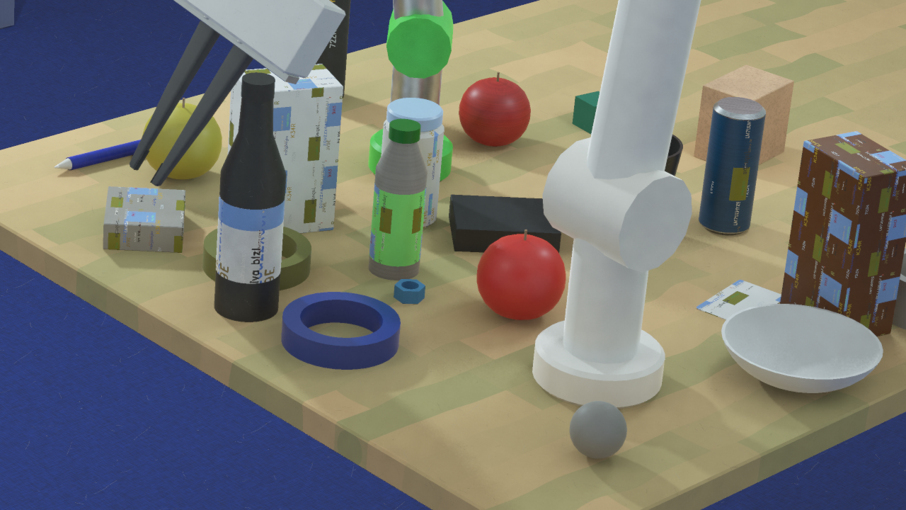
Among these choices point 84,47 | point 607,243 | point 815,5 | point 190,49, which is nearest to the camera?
point 190,49

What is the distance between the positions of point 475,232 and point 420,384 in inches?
11.32

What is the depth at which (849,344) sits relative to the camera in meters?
2.594

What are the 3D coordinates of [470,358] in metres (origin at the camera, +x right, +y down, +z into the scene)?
(0.016, 0.095, 2.546)

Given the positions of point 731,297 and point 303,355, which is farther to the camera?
point 731,297

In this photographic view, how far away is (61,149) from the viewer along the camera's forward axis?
2.893 m

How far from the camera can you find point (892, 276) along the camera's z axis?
2.629 metres

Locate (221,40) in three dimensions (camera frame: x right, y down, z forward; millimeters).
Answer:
(-438, -407, 5268)

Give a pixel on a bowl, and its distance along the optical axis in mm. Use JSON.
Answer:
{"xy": [801, 347], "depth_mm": 2607}

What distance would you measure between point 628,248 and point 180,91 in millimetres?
509

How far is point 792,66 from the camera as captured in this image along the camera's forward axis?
327.4cm

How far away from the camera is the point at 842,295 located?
8.563 feet

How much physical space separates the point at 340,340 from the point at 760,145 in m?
0.540

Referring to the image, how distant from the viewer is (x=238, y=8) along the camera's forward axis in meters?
2.026

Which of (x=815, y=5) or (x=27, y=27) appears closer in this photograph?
(x=815, y=5)

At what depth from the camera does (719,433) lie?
2.456 metres

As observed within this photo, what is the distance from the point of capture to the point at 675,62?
7.804ft

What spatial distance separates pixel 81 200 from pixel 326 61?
37.2cm
